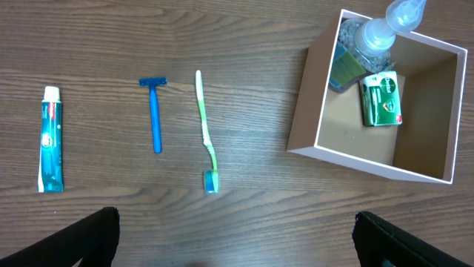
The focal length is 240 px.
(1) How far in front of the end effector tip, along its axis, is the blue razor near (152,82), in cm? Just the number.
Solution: 29
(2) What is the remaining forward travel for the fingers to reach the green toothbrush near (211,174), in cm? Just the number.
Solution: 22
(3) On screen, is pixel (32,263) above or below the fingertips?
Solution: below
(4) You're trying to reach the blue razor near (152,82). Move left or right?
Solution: left
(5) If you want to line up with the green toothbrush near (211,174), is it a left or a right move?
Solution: left
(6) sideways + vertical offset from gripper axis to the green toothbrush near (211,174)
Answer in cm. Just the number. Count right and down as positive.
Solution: [-4, 14]
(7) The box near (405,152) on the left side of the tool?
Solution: no
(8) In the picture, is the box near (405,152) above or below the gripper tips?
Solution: above
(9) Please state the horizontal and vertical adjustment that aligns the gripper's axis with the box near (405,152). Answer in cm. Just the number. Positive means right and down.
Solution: [27, 12]
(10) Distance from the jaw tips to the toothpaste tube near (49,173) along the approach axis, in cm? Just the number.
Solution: 20
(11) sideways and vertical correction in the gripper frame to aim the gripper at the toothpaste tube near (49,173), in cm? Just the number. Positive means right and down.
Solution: [-26, 12]
